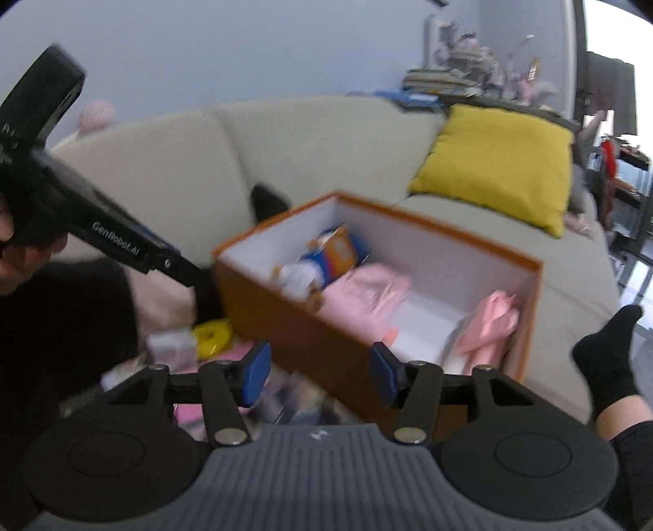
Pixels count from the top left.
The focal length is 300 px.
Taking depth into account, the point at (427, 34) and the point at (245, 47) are 102.9 centimeters apart.
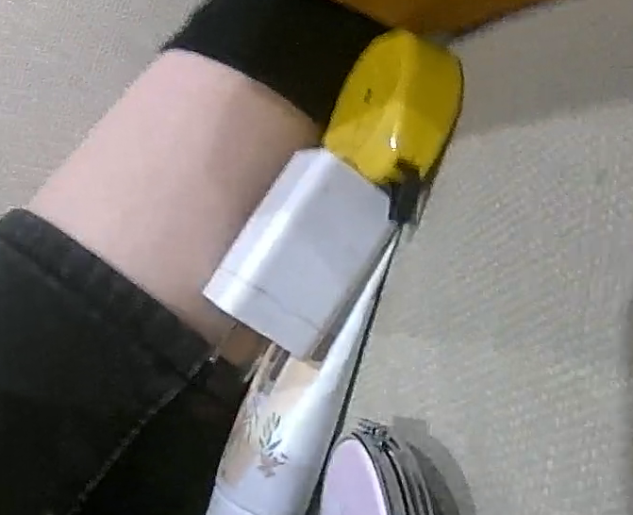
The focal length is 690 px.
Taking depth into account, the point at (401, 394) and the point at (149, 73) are 14.9 centimeters apart.
